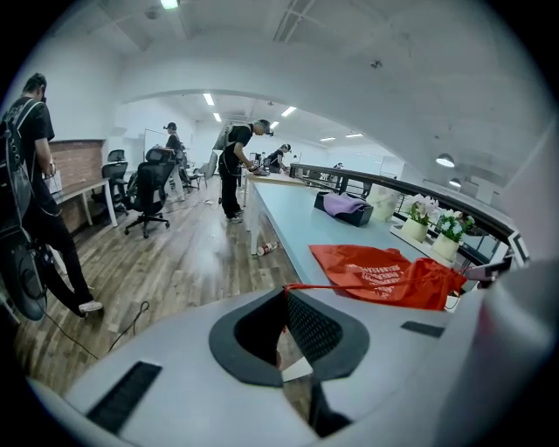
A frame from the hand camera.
Quick one: depth of the point at (217,253) in feet? Leave out the unit.
=> 4.2
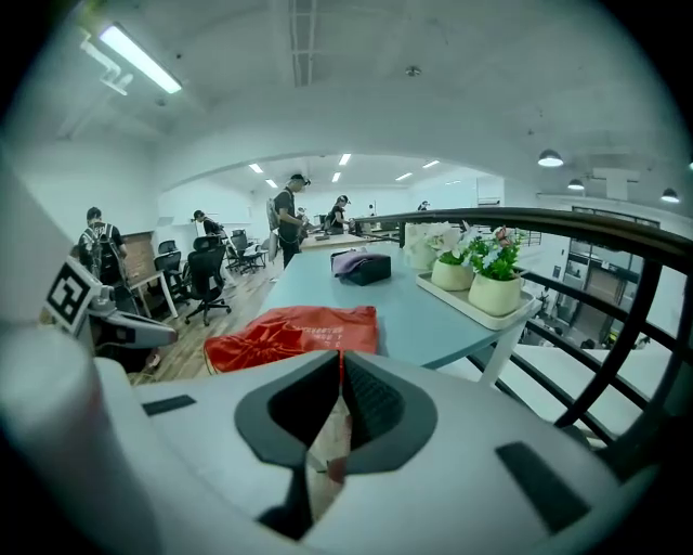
Quick one: depth of the point at (426,198) in feet? Leave out the unit.
=> 16.4
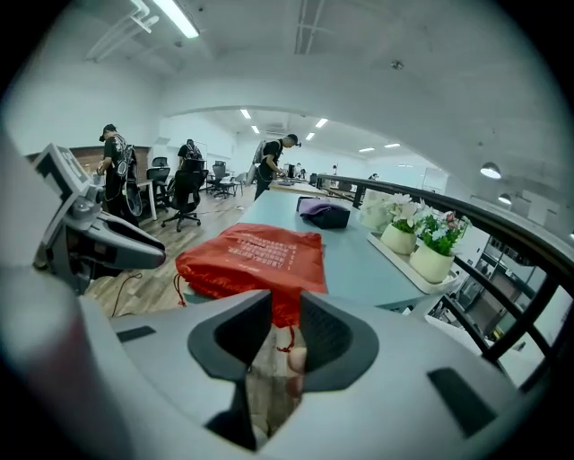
Quick one: depth of the point at (169,235) in feet? Leave out the unit.
=> 5.3
